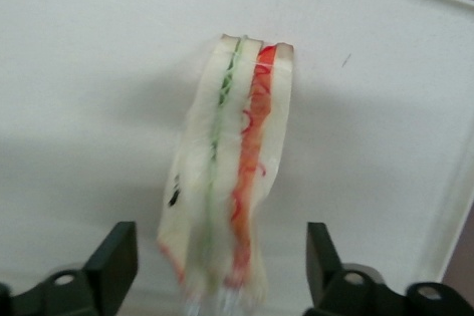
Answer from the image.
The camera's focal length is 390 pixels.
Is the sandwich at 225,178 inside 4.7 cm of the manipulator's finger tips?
yes
